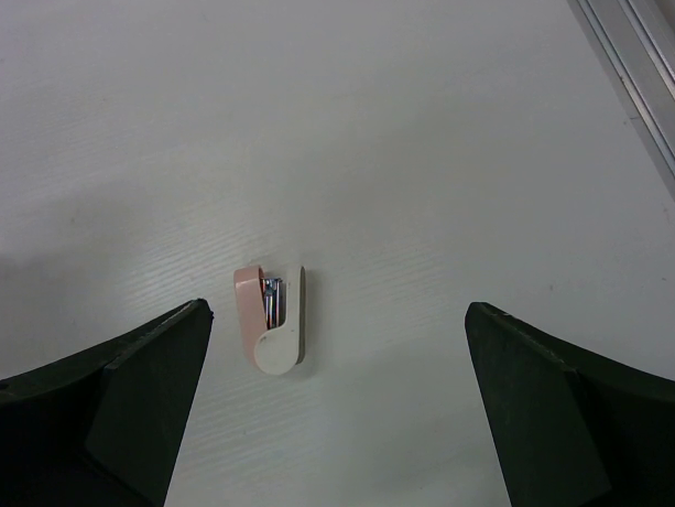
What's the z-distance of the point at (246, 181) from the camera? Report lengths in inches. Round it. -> Depth: 11 in.
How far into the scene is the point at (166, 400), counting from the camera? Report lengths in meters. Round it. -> About 0.11 m from the camera.
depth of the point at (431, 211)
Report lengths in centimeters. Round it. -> 28 cm.
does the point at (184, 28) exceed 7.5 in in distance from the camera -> Yes
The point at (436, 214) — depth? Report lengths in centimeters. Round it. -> The camera is 28 cm from the point at (436, 214).
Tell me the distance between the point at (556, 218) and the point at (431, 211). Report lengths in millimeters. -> Looks like 82 mm.
